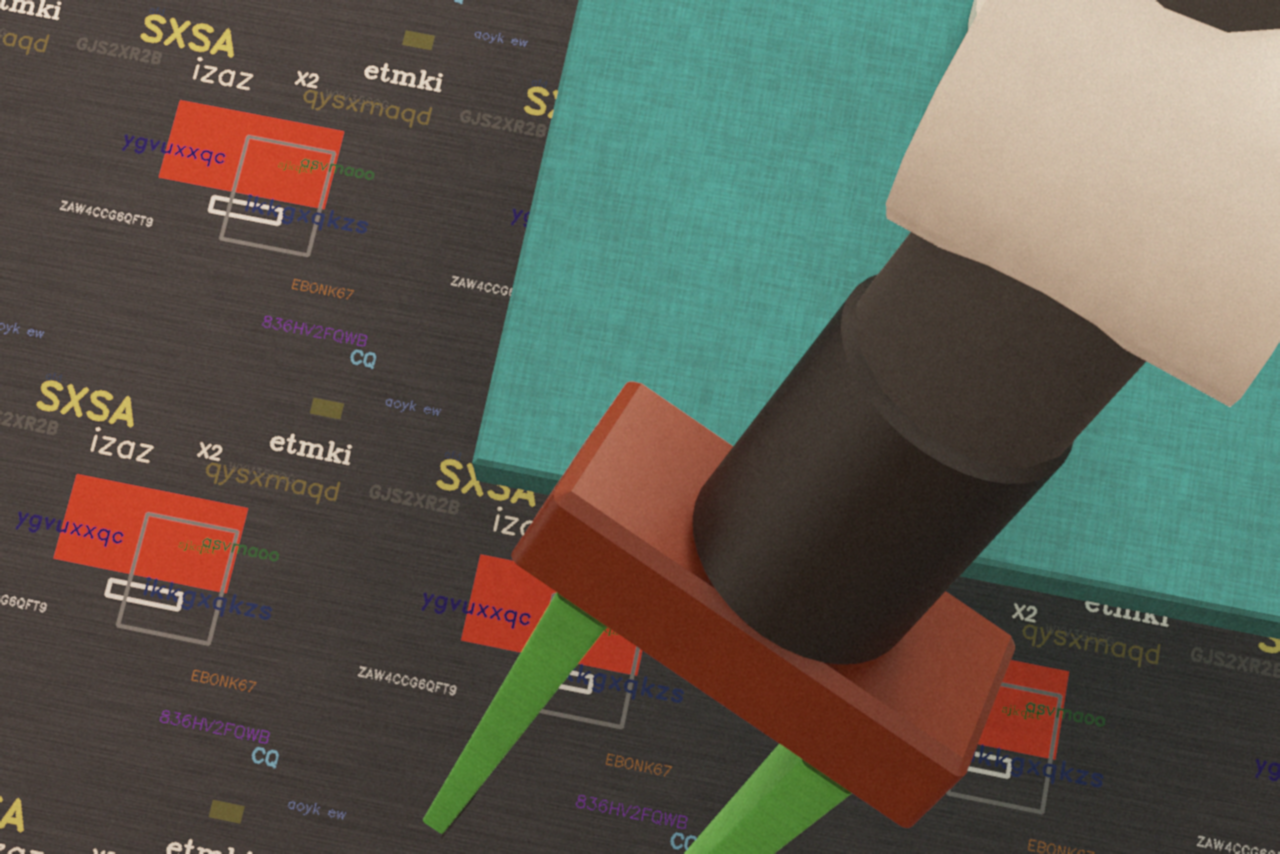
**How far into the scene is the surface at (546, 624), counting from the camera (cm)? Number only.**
62.4

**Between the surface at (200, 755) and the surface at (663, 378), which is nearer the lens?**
surface at (663, 378)

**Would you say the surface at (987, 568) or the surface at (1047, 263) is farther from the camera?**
surface at (987, 568)

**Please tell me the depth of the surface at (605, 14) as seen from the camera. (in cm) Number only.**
100.5

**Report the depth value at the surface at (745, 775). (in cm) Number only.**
180.6

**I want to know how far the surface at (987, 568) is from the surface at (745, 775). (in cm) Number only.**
88.2

